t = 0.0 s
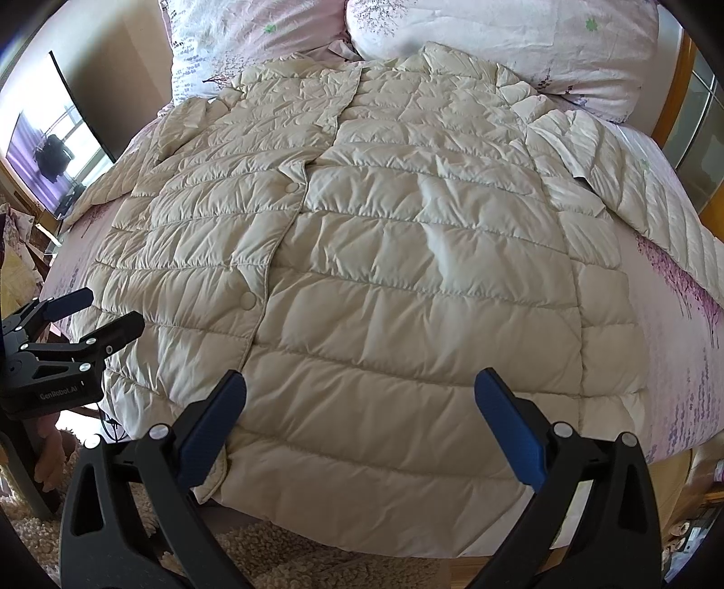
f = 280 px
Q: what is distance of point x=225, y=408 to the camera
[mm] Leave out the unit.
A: 88
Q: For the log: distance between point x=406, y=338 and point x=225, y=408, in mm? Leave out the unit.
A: 79
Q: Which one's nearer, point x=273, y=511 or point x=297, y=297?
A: point x=273, y=511
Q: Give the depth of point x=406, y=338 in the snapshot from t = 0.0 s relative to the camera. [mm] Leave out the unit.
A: 117
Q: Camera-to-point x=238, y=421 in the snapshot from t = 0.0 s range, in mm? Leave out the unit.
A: 105
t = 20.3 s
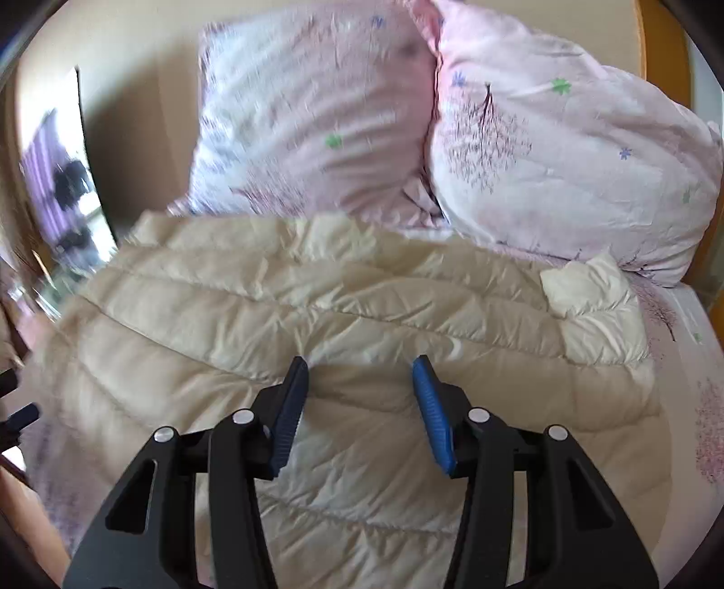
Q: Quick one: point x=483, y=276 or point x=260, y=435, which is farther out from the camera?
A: point x=483, y=276
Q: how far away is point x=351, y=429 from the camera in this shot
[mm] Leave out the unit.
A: 119
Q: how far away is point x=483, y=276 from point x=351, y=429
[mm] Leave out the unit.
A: 133
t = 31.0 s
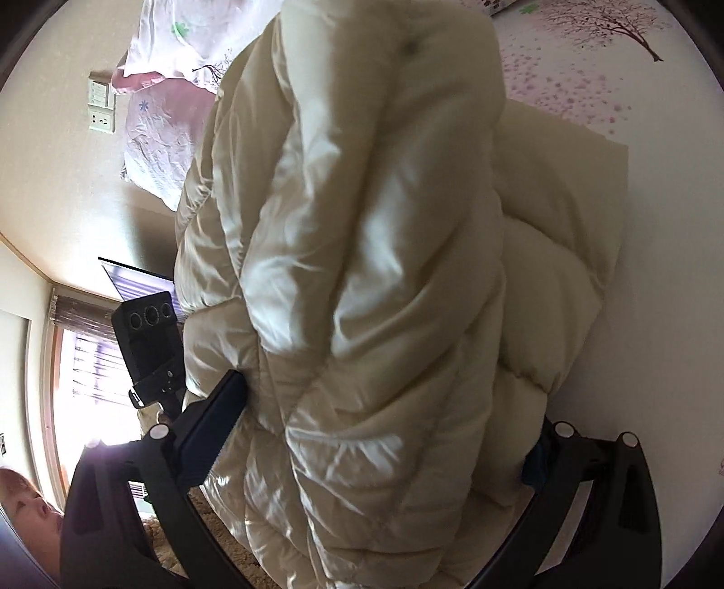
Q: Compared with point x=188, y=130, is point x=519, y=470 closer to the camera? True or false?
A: true
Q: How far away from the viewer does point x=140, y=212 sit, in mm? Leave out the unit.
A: 699
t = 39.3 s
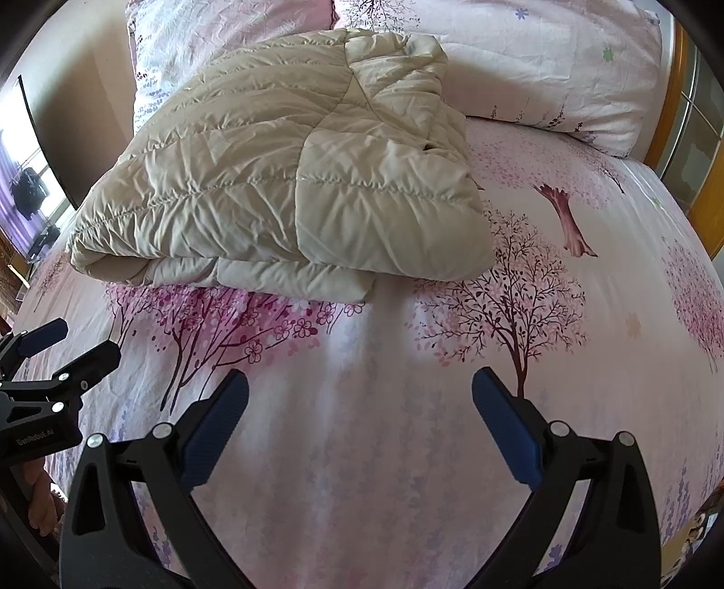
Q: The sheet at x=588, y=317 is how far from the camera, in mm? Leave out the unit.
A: 137
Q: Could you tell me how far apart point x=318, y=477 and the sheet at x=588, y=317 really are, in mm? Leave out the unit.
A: 183
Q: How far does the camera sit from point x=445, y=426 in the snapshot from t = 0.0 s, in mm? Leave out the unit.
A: 98
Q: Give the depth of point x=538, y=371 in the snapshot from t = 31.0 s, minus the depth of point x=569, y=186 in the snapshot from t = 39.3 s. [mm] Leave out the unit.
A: -152
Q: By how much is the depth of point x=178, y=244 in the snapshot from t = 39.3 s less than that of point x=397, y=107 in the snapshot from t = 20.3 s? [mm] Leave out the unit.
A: 210
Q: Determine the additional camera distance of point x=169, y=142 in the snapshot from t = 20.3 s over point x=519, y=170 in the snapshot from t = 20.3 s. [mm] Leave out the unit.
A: 209
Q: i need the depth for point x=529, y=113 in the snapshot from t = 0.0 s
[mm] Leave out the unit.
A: 204
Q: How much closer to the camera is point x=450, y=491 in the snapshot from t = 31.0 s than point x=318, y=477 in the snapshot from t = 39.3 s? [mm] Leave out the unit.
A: 34
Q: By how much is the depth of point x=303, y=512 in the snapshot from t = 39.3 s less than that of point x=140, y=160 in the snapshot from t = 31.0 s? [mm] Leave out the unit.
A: 309
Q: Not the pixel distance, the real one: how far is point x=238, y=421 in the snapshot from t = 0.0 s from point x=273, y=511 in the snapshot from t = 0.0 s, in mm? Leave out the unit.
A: 43
